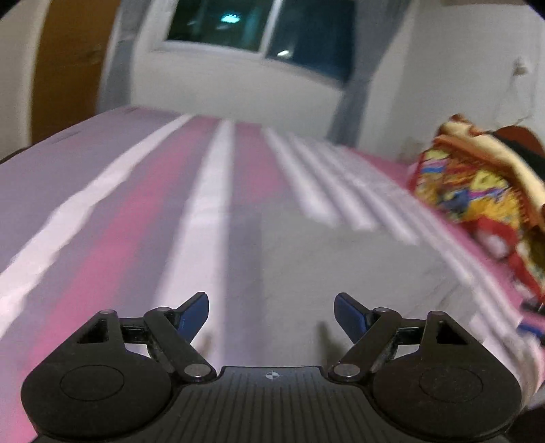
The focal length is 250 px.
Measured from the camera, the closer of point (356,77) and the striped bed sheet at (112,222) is the striped bed sheet at (112,222).
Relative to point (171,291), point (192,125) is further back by 0.730 m.
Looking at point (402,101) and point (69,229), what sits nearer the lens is point (69,229).
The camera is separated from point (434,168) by 0.928 m.
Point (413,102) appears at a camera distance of 1.757 m.
